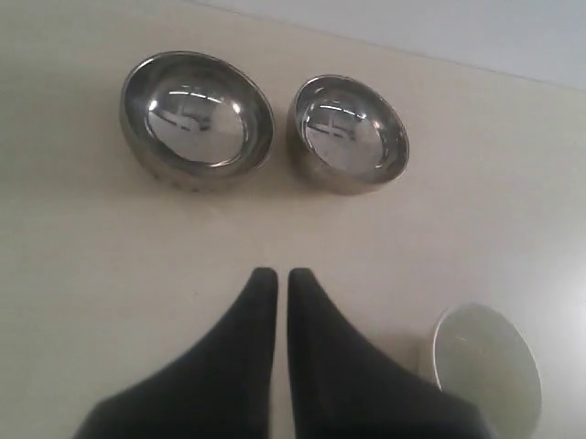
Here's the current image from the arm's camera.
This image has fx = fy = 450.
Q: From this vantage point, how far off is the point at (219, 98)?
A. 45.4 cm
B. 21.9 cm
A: A. 45.4 cm
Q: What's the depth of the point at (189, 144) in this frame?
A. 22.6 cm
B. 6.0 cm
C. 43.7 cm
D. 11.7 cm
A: C. 43.7 cm
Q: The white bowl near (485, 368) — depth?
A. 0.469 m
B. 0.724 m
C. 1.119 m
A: A. 0.469 m
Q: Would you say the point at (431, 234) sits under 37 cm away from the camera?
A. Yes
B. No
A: B. No
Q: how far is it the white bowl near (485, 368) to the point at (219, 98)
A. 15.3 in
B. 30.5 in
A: A. 15.3 in
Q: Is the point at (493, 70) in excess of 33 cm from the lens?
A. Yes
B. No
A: A. Yes
